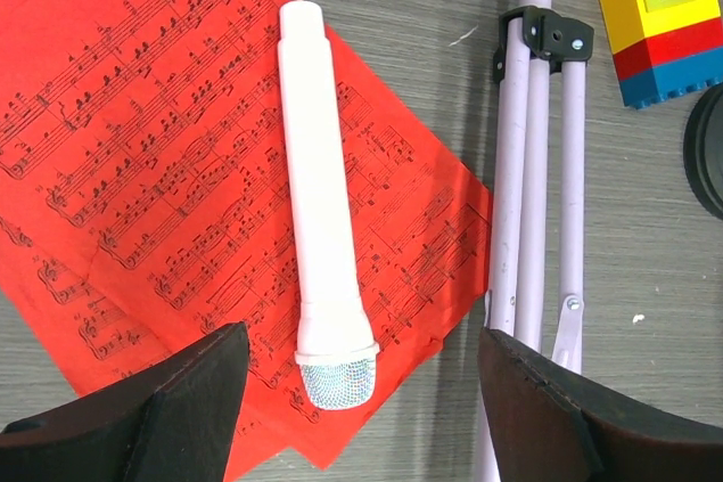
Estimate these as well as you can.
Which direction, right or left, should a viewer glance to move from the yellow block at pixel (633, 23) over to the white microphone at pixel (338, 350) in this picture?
left
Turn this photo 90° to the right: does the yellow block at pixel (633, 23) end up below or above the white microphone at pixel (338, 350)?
below
